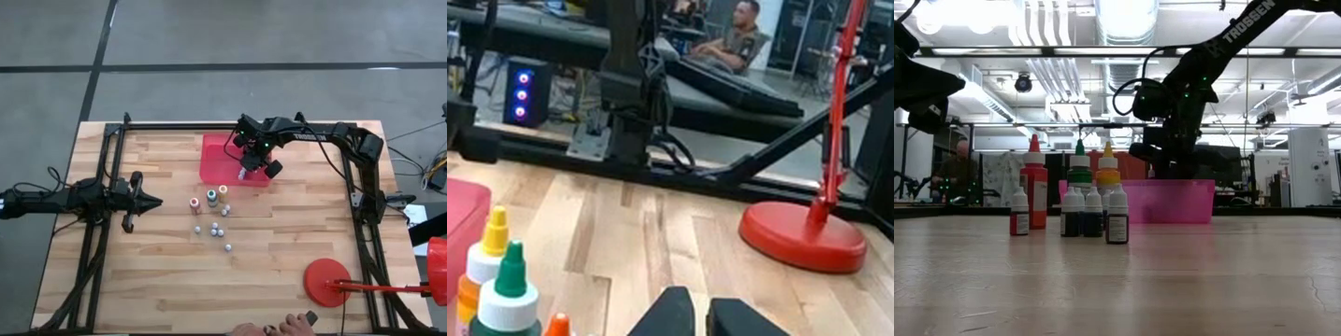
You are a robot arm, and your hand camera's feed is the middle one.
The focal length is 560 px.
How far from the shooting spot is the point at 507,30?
39.51 inches

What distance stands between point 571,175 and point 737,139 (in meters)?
0.348

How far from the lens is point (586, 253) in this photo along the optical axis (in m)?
0.538

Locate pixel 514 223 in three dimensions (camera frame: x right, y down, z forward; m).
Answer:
(-0.160, 0.058, 0.563)

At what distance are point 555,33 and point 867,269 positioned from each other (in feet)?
2.196

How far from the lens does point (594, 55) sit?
100.0 centimetres

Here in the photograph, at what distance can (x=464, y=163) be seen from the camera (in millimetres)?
687

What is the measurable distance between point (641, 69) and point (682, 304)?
62.8 cm

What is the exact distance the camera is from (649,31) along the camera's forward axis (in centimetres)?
71.1

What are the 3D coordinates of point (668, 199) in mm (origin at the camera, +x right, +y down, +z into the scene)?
(-3, 41, 701)

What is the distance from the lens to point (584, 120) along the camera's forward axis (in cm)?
84.4

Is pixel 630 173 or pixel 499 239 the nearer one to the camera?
pixel 499 239

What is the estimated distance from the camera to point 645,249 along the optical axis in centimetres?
56.5

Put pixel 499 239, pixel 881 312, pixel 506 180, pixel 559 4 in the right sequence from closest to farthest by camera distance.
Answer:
pixel 499 239
pixel 881 312
pixel 506 180
pixel 559 4

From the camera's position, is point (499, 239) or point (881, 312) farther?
point (881, 312)

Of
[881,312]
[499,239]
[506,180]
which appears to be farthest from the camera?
[506,180]

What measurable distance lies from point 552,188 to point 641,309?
10.09 inches

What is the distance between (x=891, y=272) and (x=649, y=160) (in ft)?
1.117

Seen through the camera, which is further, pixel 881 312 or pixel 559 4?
pixel 559 4

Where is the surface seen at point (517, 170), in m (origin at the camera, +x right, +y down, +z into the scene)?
(-0.192, 0.004, 0.697)

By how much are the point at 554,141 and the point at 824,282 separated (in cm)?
41.8

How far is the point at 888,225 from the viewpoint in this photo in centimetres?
73.4

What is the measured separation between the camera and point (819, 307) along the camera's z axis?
51.7 cm
